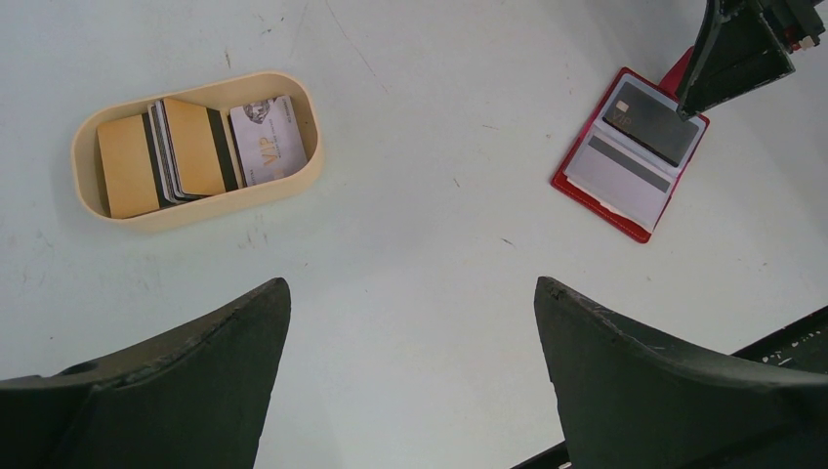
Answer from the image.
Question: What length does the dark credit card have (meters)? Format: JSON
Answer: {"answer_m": 0.086}

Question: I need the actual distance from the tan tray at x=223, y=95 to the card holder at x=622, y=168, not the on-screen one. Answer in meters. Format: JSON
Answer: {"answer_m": 0.365}

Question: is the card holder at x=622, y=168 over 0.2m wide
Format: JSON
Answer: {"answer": false}

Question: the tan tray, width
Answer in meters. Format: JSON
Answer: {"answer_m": 0.109}

